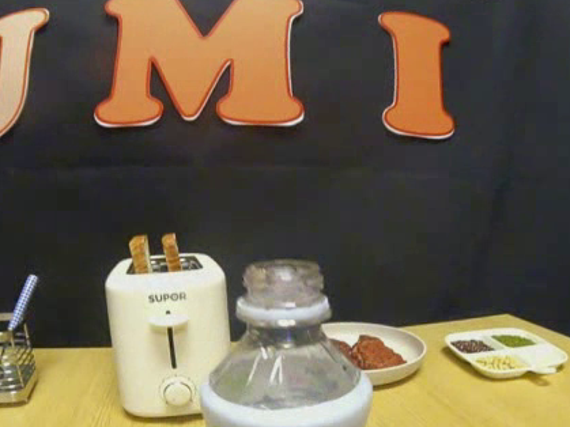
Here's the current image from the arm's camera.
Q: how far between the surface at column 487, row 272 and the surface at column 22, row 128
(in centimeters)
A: 86.2
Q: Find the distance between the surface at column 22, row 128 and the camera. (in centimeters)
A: 61.3
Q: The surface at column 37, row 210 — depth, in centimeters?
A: 62.0
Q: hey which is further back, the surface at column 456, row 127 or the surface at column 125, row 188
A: surface at column 456, row 127
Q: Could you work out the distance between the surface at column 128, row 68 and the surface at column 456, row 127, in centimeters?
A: 57.0
